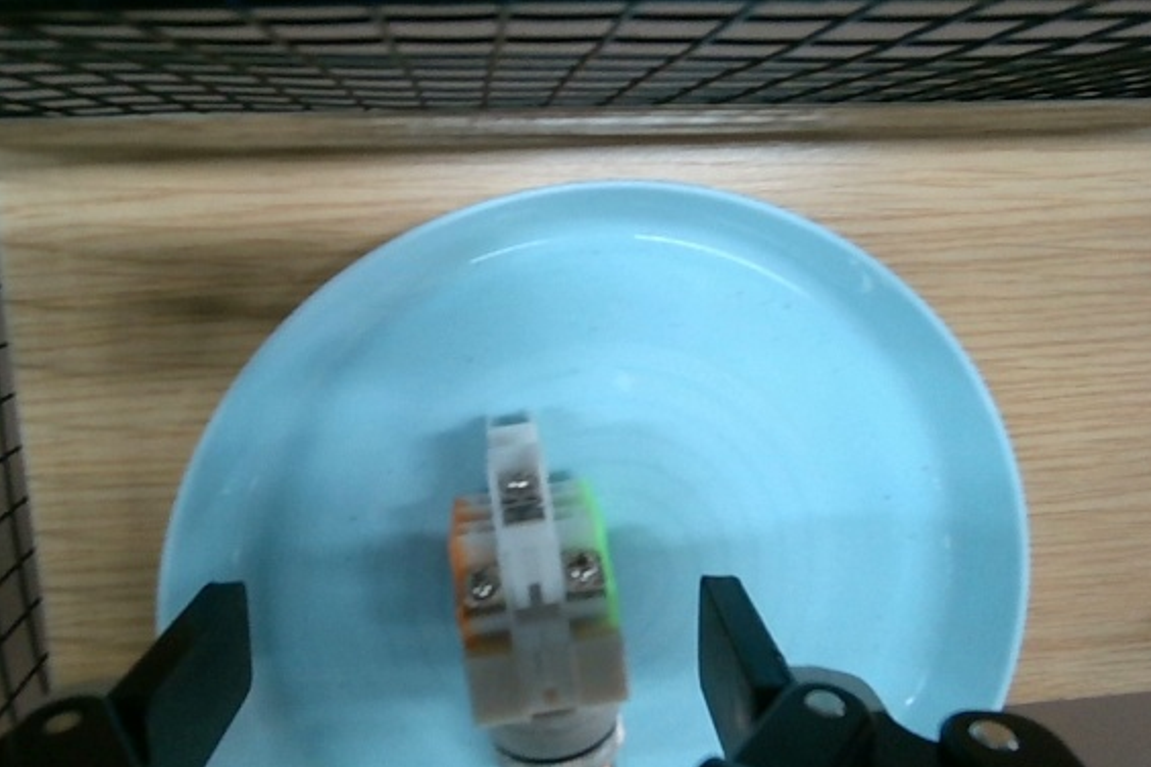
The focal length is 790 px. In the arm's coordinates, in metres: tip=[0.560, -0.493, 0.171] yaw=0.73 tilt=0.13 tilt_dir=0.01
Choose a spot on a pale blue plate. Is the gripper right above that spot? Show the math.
Pale blue plate: at (772, 415)
Where the gripper would land: (477, 599)
Error right in the image: about 0.070 m
Error up in the image: about 0.030 m
Image right, in the arm's axes = (cos(yaw), sin(yaw)) = (cos(0.73), sin(0.73)) = (0.745, 0.667)
Image up, in the arm's axes = (-sin(yaw), cos(yaw)) = (-0.667, 0.745)
Move = error right * image right + error up * image up = 0.070 * (0.745, 0.667) + 0.030 * (-0.667, 0.745) = (0.032, 0.069) m
Goal = tip + move = (0.560, -0.493) + (0.032, 0.069) = (0.592, -0.424) m
Length of the move = sqrt(0.032^2 + 0.069^2) = 0.076 m
Lined up (within 0.02 m)? 0.076 >= 0.02, so no
